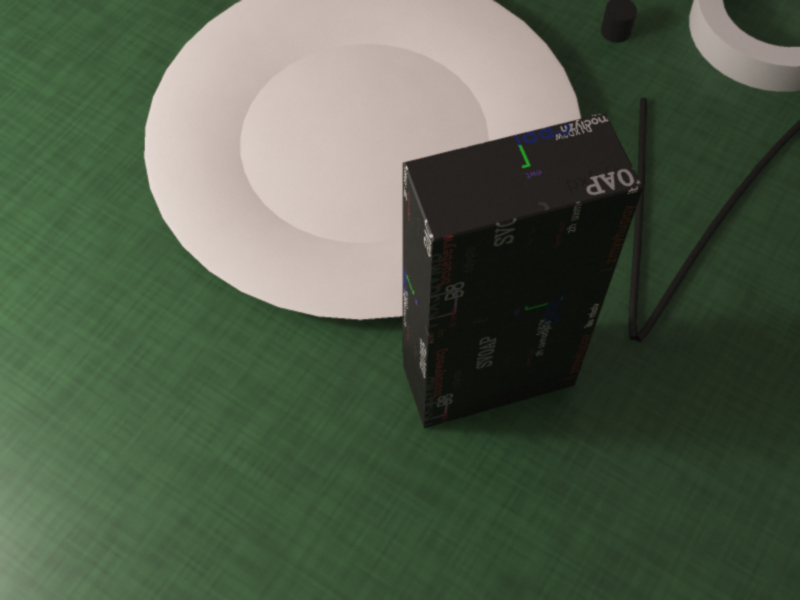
Which of the plate at 332,135 and the box at 510,263 is the camera farther from? plate
From where this photo was taken, how far away is point 543,549? Report lengths in inches. Round it. Leave out the unit. 21
camera to the cap at 618,20 distance pls
Report lengths in inches. Round it. Leave out the unit. 27
What depth does the camera see point 560,217 at? Report lengths in inches. Round it. Leave out the unit. 16
distance from camera to point 305,25? Report lengths in inches. Round it. Leave out the unit. 27
In this picture, how far from the camera is point 462,26? Report lengths in inches. Round it. Leave out the unit. 27
